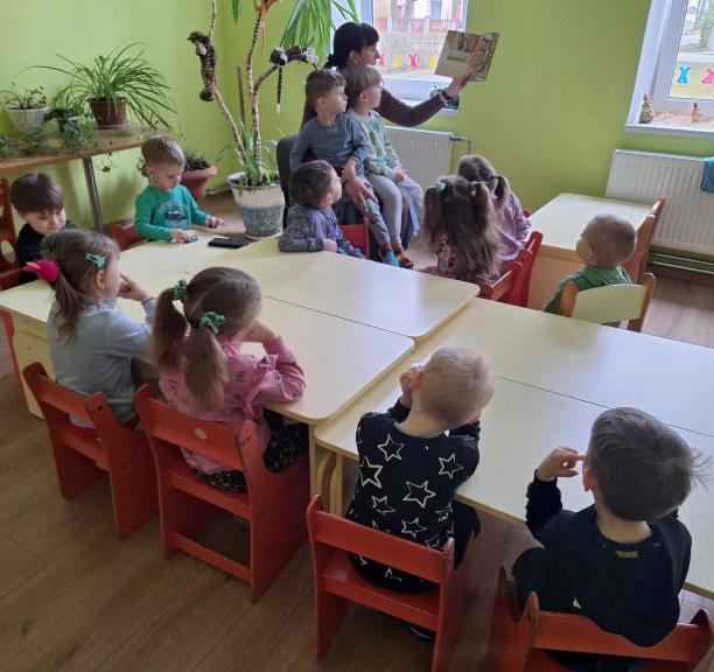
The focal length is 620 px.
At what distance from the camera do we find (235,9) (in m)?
3.56

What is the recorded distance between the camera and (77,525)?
1.95 metres

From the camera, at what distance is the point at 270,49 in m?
4.83

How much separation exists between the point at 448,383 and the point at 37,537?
56.2 inches

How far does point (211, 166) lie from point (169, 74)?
836 millimetres

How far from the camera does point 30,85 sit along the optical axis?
147 inches

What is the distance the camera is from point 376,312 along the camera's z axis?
202 cm

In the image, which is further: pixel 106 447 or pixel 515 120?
pixel 515 120

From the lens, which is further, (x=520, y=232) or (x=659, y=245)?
(x=659, y=245)

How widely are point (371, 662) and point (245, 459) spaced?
60cm

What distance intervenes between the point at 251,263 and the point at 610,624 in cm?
175

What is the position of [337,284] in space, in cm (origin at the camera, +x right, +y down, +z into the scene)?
(-7, -19, 222)

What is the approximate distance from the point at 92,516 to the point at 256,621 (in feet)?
2.26

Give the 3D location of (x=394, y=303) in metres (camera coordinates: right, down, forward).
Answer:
(0.13, -0.11, 2.08)

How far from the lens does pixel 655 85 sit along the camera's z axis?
378 cm

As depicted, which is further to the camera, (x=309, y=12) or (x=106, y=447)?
(x=309, y=12)

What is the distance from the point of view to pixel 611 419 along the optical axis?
1.09 metres

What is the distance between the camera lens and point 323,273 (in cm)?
231

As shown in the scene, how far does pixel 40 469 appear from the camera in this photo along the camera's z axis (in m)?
2.18

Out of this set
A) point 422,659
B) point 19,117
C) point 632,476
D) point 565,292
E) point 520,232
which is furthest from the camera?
point 19,117

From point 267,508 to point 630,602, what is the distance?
2.96ft

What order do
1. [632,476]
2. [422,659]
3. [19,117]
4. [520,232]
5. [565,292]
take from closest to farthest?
[632,476]
[422,659]
[565,292]
[520,232]
[19,117]

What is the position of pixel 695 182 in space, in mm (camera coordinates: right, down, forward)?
(1930, -874, 3547)
